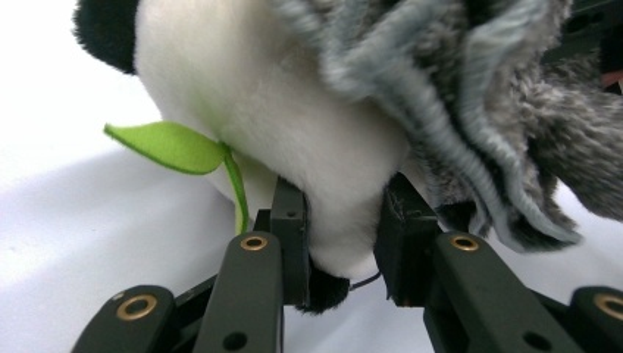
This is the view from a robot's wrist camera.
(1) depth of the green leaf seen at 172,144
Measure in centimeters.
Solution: Roughly 8.2 centimeters.
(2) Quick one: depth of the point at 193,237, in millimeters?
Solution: Roughly 143 millimeters.
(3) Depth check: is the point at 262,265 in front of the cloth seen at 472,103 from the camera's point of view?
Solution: Yes.
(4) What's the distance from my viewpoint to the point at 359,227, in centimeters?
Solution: Roughly 9.4 centimeters.
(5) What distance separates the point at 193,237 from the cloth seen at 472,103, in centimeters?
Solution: Roughly 12.2 centimeters.
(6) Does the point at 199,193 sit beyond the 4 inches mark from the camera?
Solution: Yes.
